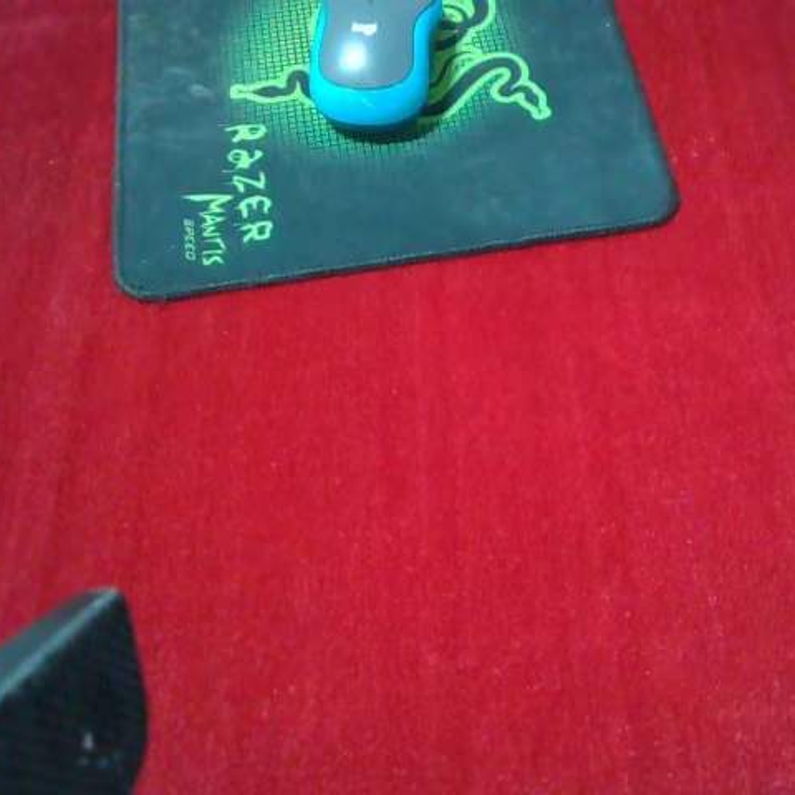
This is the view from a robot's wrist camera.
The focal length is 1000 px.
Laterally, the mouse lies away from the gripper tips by 7 centimeters left.
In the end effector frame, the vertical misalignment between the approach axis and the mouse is 5 centimeters up.
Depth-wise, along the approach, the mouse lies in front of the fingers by 37 centimeters.
